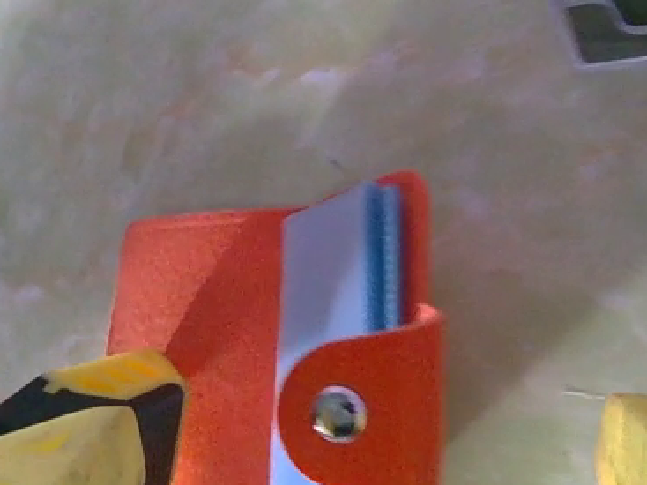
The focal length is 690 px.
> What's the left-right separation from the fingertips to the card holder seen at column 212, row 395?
Left by 4.6 cm.
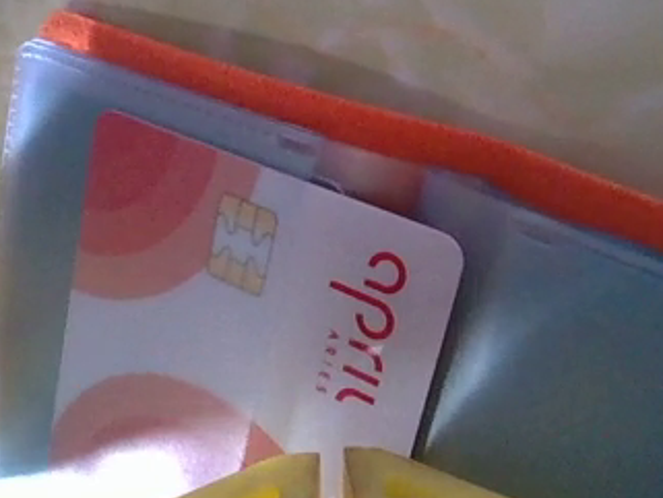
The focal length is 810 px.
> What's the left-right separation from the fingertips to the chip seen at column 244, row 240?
Left by 1.1 cm.
